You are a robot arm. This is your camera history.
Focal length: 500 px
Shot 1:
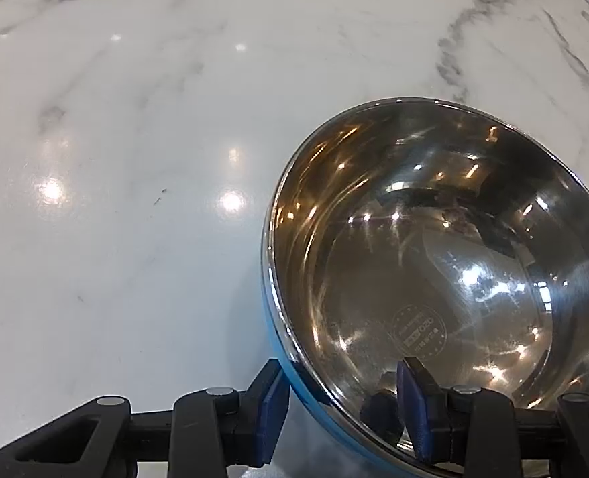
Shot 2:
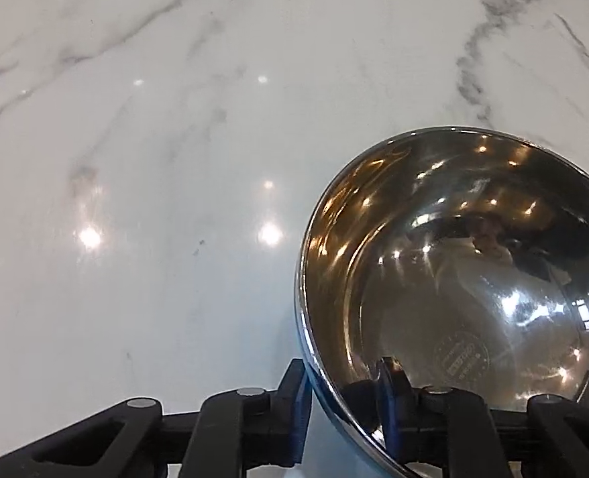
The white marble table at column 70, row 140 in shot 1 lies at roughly 21.5 centimetres from the camera.
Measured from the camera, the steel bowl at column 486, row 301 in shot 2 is 16.7 centimetres away.
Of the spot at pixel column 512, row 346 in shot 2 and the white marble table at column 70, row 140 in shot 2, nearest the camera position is the spot at pixel column 512, row 346 in shot 2.
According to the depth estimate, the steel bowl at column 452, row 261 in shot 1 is 17.2 centimetres from the camera.
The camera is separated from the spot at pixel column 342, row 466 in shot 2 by 17.0 centimetres.
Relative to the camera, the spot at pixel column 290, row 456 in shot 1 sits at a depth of 16.7 centimetres.
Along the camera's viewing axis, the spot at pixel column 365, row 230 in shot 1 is 17.0 centimetres out.
